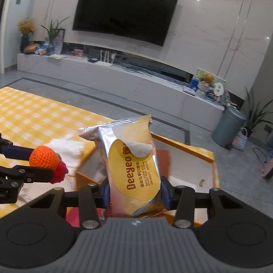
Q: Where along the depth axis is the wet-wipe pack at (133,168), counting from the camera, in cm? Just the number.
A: 11.5
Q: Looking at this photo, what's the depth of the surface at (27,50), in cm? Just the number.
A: 168.0
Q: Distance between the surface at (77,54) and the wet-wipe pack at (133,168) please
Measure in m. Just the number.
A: 2.216
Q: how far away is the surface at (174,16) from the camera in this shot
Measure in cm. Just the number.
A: 132.2
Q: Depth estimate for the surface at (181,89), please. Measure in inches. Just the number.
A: 64.2
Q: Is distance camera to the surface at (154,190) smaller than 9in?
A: yes
